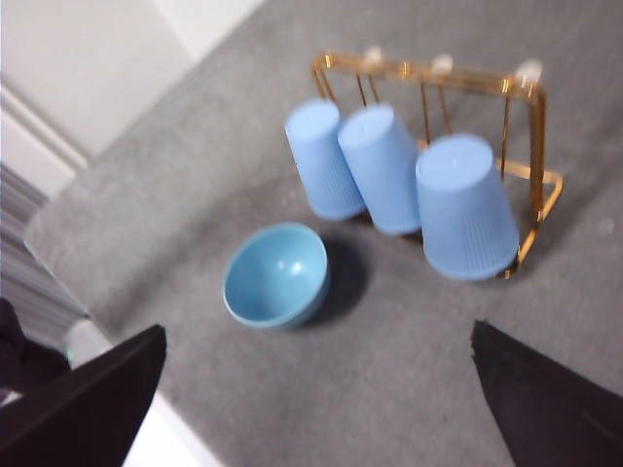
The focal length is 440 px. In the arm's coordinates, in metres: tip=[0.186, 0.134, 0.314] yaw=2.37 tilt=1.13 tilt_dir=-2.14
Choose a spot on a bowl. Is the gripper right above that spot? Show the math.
Bowl: at (275, 284)
Going straight down, the gripper lands: below the picture
Offset right in the picture ~ -0.169 m
Offset up in the picture ~ 0.231 m
Picture right, in the arm's axes = (cos(yaw), sin(yaw)) = (cos(2.37), sin(2.37)) = (-0.717, 0.697)
Picture up, in the arm's axes = (-sin(yaw), cos(yaw)) = (-0.697, -0.717)
Move = offset right * picture right + offset up * picture up = -0.169 * (-0.717, 0.697) + 0.231 * (-0.697, -0.717) = (-0.040, -0.283) m
Target = tip + move = (0.186, 0.134) + (-0.040, -0.283) = (0.146, -0.149) m
Length of the move = sqrt((-0.040)**2 + (-0.283)**2) = 0.286 m
Lined up (within 0.02 m)? 0.286 >= 0.02, so no
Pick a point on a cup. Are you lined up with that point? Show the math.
Cup: at (312, 125)
Going straight down, the gripper lands: below the picture
Offset right in the picture ~ -0.061 m
Offset up in the picture ~ 0.296 m
Picture right, in the arm's axes = (cos(yaw), sin(yaw)) = (cos(2.37), sin(2.37)) = (-0.717, 0.697)
Picture up, in the arm's axes = (-sin(yaw), cos(yaw)) = (-0.697, -0.717)
Move = offset right * picture right + offset up * picture up = -0.061 * (-0.717, 0.697) + 0.296 * (-0.697, -0.717) = (-0.163, -0.255) m
Target = tip + move = (0.186, 0.134) + (-0.163, -0.255) = (0.023, -0.121) m
Length of the move = sqrt((-0.163)**2 + (-0.255)**2) = 0.303 m
Lined up (within 0.02 m)? 0.303 >= 0.02, so no
